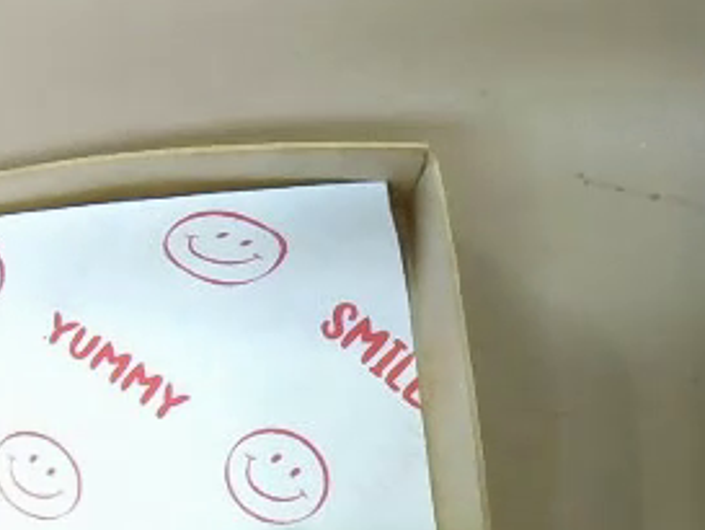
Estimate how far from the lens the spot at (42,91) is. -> Relative to the camera, the spot at (42,91) sits at a depth of 15 centimeters.
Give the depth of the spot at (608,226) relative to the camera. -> Along the camera's viewing axis, the spot at (608,226) is 14 centimeters out.
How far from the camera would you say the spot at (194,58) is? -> The depth of the spot at (194,58) is 14 centimeters.
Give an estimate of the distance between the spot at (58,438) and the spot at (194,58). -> Straight-line distance, the spot at (58,438) to the spot at (194,58): 7 centimeters.
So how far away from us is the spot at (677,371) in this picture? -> Seen from the camera, the spot at (677,371) lies at a depth of 14 centimeters.
